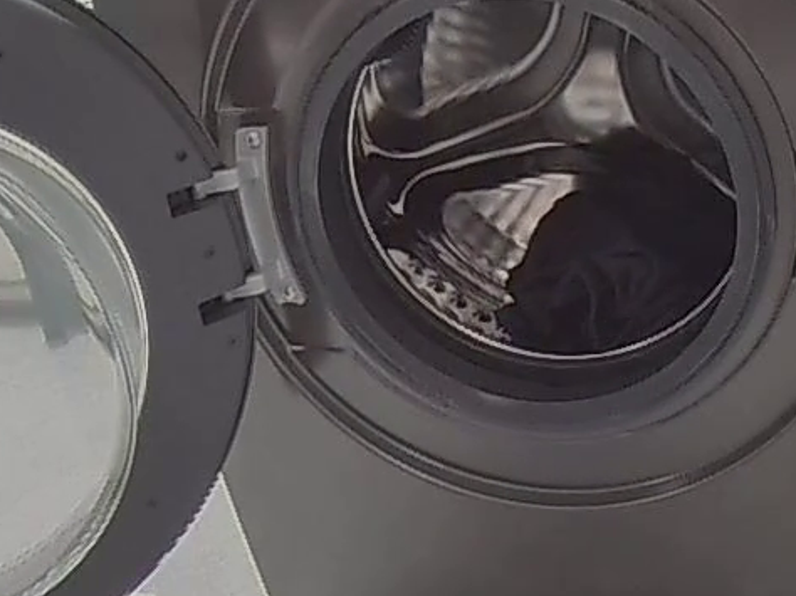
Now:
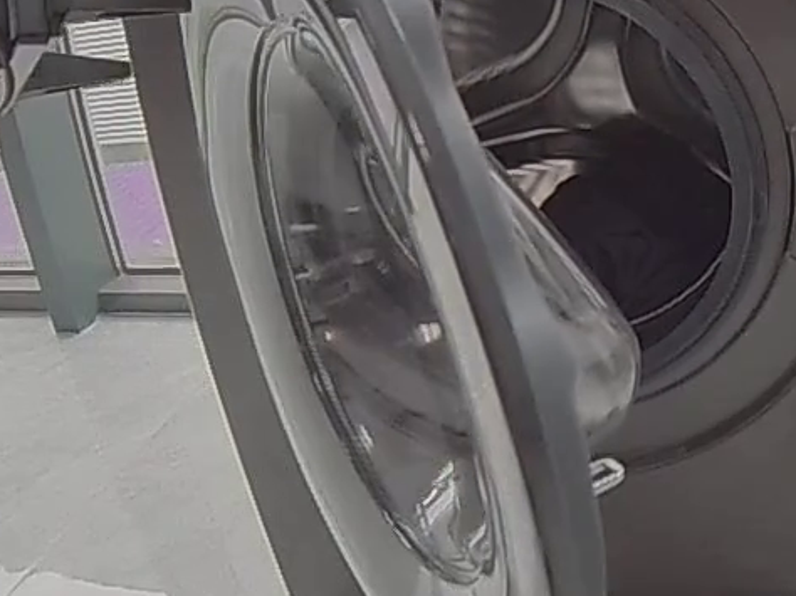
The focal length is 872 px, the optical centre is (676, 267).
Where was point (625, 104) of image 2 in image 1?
[624, 117]
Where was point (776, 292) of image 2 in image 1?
[783, 318]
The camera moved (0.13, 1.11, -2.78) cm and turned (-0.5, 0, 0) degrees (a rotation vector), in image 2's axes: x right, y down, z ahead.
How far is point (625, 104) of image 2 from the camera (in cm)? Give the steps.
In image 1: (624, 117)
Lens distortion: small
Without the rotation = (624, 117) rotated by (0.5, 0, 0) degrees = (624, 109)
Disparity in y = 109 - 104 = 5 px, too small to triangulate
Estimated depth: about 59.1 cm
